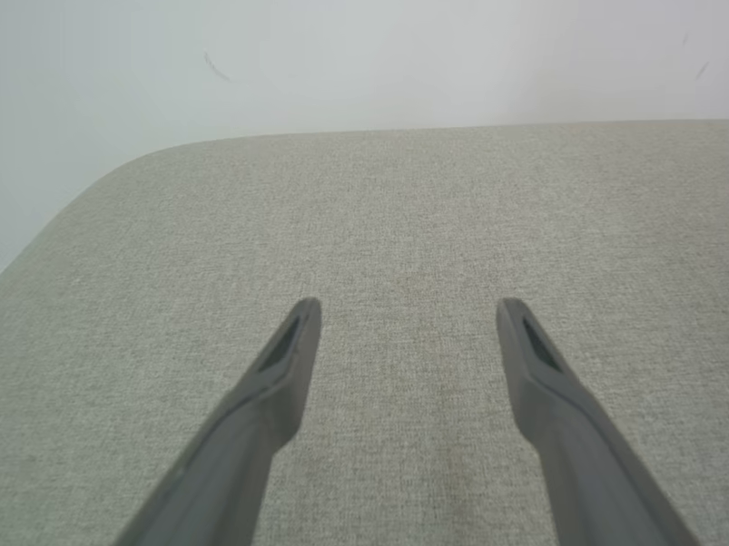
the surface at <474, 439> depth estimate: 156 mm
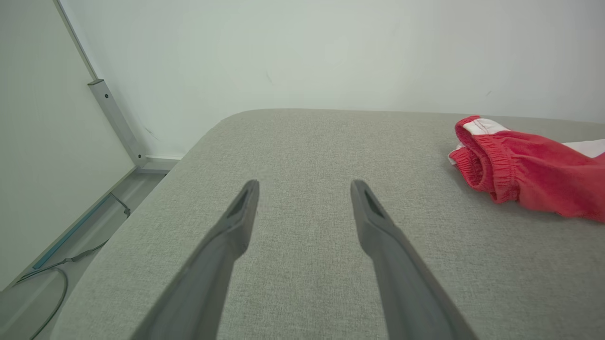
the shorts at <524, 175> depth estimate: 203 mm
